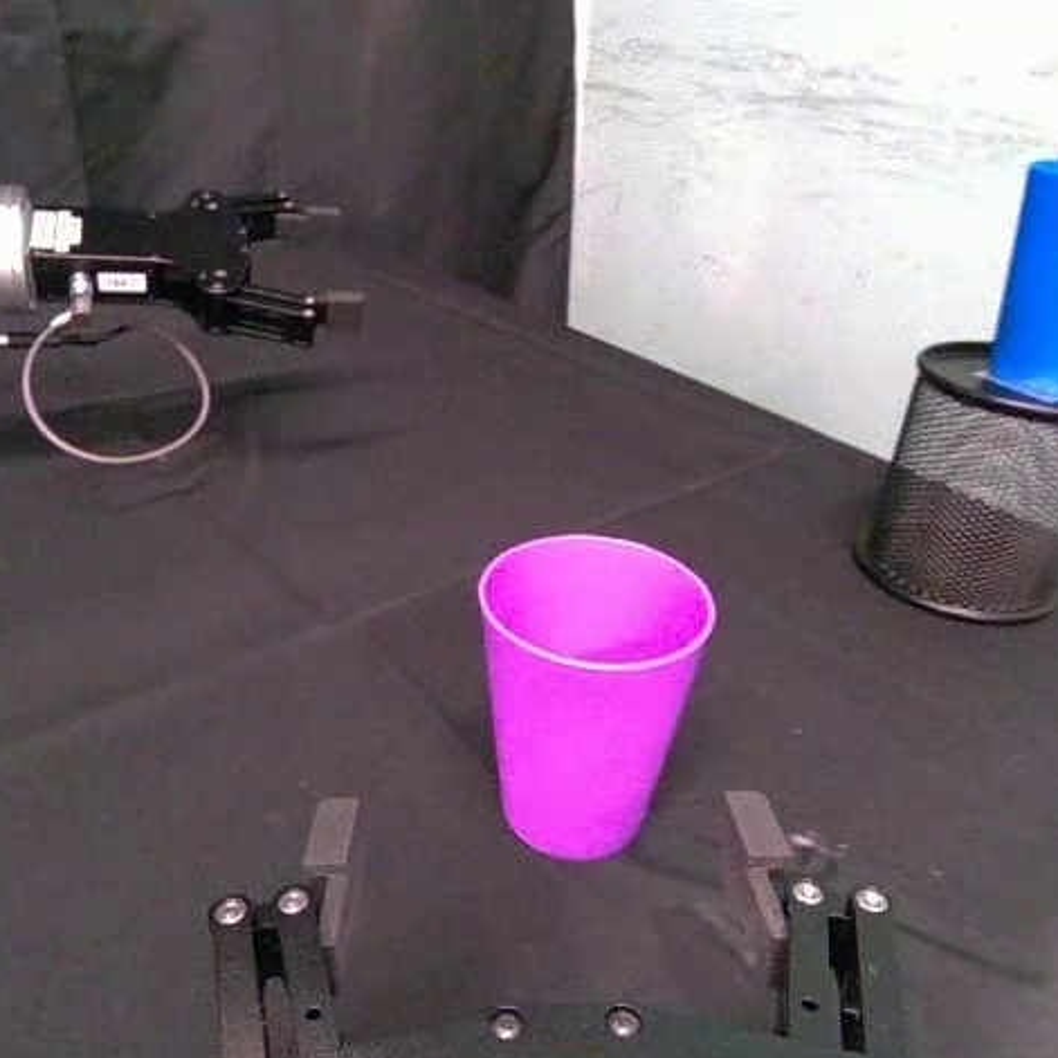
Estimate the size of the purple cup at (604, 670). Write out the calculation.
True span: about 9.4 cm
Edges: (589, 535), (625, 845)
Apparent span = sqrt((625 - 589)^2 + (845 - 535)^2) = 312 px
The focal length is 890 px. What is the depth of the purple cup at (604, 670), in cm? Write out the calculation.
Depth = focal length * true span / apparent span = 890 * 9.4 / 312 = 26.8 cm
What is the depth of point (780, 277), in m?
0.849
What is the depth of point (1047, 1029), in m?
0.224
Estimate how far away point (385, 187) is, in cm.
91.0
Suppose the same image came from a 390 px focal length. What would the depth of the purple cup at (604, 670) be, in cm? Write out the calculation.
Depth = focal length * true span / apparent span = 390 * 9.4 / 312 = 11.8 cm
